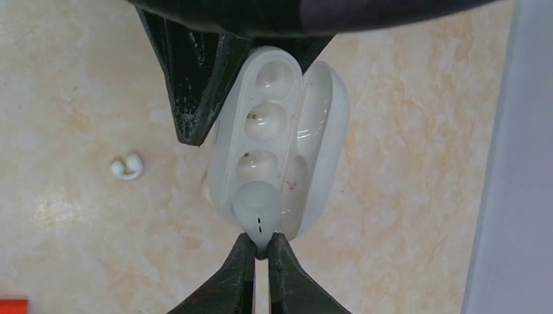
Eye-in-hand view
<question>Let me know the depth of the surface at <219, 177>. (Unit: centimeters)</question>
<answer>15.2</answer>
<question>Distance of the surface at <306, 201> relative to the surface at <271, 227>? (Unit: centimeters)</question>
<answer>1.9</answer>
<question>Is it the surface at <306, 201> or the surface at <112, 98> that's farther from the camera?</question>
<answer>surface at <112, 98></answer>
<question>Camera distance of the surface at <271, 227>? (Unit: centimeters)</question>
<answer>13.1</answer>
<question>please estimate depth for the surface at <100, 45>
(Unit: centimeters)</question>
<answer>36.1</answer>
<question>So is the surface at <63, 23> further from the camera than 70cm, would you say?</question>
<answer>no</answer>
